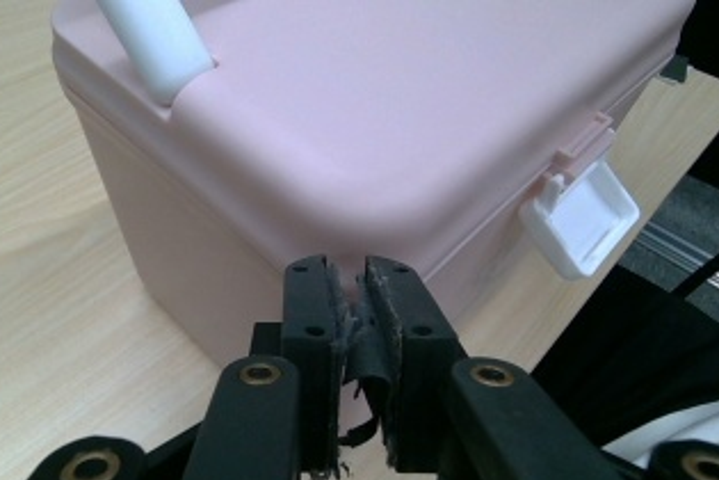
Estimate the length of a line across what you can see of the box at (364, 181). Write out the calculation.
Real size ~ 19.5 cm
Endpoints: (103, 181), (617, 181)
Size in pixels = 617 - 103 = 514 px
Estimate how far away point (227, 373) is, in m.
0.071
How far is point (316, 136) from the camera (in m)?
0.122
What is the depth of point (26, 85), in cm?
38.7
